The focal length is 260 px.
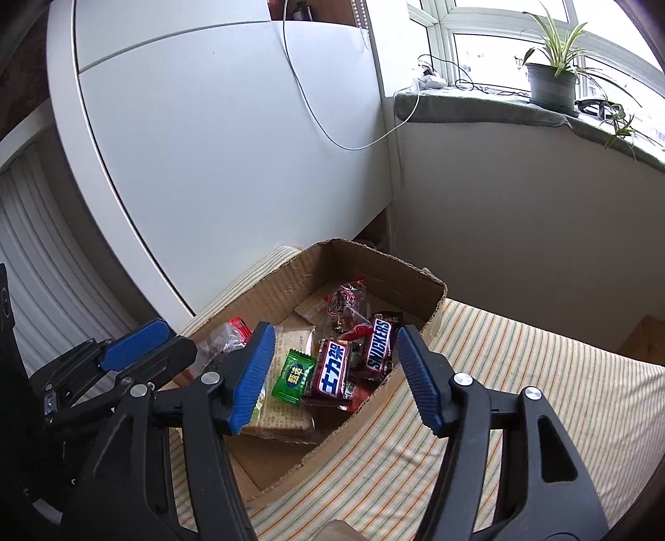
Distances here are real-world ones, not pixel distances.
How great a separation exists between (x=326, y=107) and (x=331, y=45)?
147 millimetres

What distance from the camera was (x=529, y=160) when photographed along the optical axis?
41.9cm

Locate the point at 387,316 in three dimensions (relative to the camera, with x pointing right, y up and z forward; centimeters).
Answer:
(5.7, -5.6, 26.2)

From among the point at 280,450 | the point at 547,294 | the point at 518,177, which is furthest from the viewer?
the point at 547,294

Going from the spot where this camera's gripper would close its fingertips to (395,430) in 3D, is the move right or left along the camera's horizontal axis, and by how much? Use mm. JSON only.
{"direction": "right", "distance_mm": 52}

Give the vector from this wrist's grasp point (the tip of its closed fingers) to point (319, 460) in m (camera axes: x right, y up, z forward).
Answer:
(-0.012, -0.106, 0.016)

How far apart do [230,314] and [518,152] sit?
2.086 feet

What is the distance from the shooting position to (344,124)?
49.5 centimetres

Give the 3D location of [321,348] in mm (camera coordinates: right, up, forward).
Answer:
(-11, -77, 221)

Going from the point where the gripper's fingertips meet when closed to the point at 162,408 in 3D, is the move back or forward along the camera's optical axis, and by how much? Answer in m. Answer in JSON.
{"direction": "back", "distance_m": 0.070}

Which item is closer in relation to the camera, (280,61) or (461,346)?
(461,346)

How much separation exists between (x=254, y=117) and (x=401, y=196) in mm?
512

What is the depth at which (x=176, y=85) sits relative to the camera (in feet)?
0.722

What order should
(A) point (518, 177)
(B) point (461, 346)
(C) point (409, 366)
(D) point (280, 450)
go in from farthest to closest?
(A) point (518, 177), (B) point (461, 346), (D) point (280, 450), (C) point (409, 366)

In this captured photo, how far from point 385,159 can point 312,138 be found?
0.292 metres

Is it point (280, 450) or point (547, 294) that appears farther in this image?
point (547, 294)

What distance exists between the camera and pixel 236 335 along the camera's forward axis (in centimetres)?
21.4

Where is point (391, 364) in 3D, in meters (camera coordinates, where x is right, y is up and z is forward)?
(0.052, -0.093, 0.217)

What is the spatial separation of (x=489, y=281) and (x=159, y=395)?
0.815m

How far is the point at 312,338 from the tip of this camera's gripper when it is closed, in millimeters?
117

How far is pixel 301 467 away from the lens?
0.406 ft

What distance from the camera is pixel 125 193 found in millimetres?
223

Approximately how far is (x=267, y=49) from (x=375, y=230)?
62.6 cm

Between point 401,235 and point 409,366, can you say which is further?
point 401,235

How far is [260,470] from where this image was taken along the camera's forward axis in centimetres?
16.5

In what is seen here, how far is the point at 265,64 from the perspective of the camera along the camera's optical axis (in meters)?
0.306

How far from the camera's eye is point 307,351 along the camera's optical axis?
225mm
